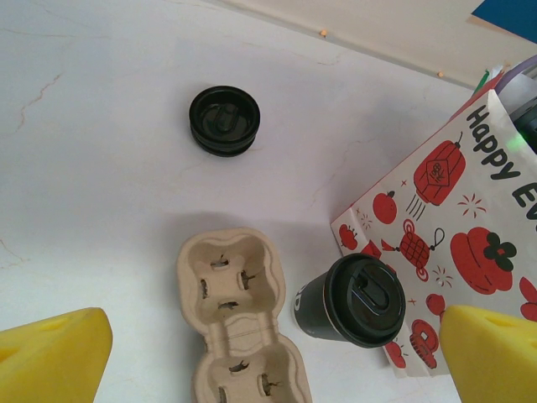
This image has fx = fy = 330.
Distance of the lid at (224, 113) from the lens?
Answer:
17.2 inches
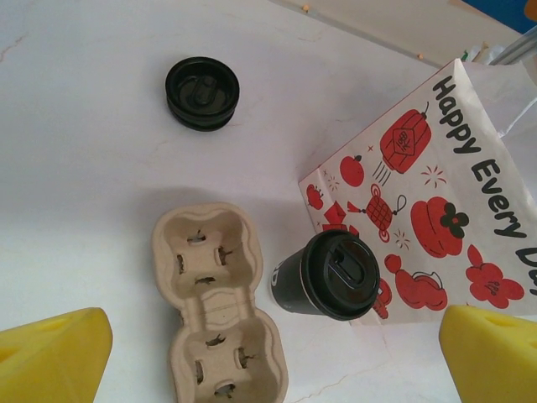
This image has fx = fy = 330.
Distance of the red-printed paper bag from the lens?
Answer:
11.8 inches
